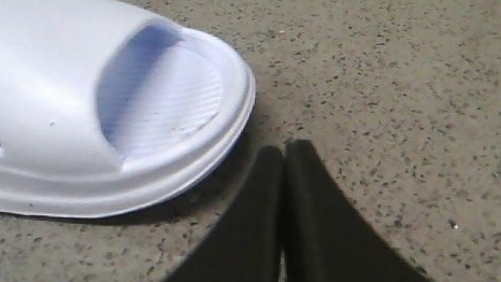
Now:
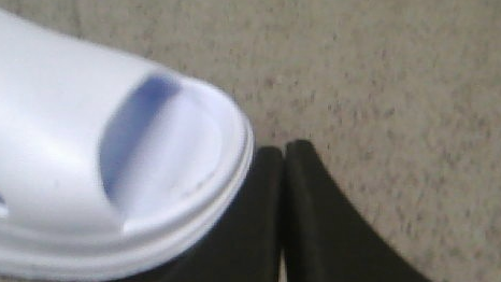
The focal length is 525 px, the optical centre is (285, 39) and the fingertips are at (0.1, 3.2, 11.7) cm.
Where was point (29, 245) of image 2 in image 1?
[26, 184]
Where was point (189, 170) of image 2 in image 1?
[189, 113]
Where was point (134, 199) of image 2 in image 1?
[133, 140]
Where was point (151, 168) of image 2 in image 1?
[150, 111]
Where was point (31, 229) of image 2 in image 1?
[28, 169]
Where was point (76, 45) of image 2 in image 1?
out of view
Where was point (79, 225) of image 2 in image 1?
[76, 165]
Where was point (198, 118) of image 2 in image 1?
[198, 66]
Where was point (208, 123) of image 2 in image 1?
[208, 71]
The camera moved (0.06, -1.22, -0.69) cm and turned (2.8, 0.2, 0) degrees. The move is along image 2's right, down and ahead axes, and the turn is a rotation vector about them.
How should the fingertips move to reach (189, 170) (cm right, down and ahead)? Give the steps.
Match in image 1: (189, 113)
Lens distortion: small
With the camera's turn undone = (189, 113) rotated by (-2.8, -0.2, 0) degrees = (186, 139)
Disparity in y = 139 - 170 = -31 px
Pixels from centre = 139 - 39 = 100 px
Depth = (focal length * move down - pixels from centre * move ahead) / disparity = (525 * (-1.22) - 100 * (-0.69)) / (-31) = (-640.5 - (-69)) / (-31) = -571.5 / (-31) = 18.4 cm
Right of the camera = (x - centre x) * depth / focal length = (189 - 285) * 18.4 / 525 = -3.4 cm
Down from the camera = (y - centre y) * depth / focal length = (170 - 39) * 18.4 / 525 = 4.6 cm
Offset = (right, down, depth) - fingertips = (-3.4, 4.6, 18.4) - (0.1, 3.2, 11.7) = (-3.5, 1.4, 6.7) cm
Would the fingertips close on that exact spot? no
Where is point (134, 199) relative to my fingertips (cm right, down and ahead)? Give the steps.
Match in image 1: (133, 140)
Lens distortion: small
With the camera's turn undone = (133, 140) rotated by (-2.8, -0.2, 0) degrees = (129, 167)
Disparity in y = 167 - 199 = -32 px
Pixels from centre = 167 - 39 = 128 px
Depth = (focal length * move down - pixels from centre * move ahead) / disparity = (525 * (-1.22) - 128 * (-0.69)) / (-32) = (-640.5 - (-88.32)) / (-32) = -552.18 / (-32) = 17.3 cm
Right of the camera = (x - centre x) * depth / focal length = (134 - 285) * 17.3 / 525 = -5.0 cm
Down from the camera = (y - centre y) * depth / focal length = (199 - 39) * 17.3 / 525 = 5.3 cm
Offset = (right, down, depth) - fingertips = (-5.0, 5.3, 17.3) - (0.1, 3.2, 11.7) = (-5.1, 2.1, 5.6) cm
Would the fingertips close on that exact spot? no
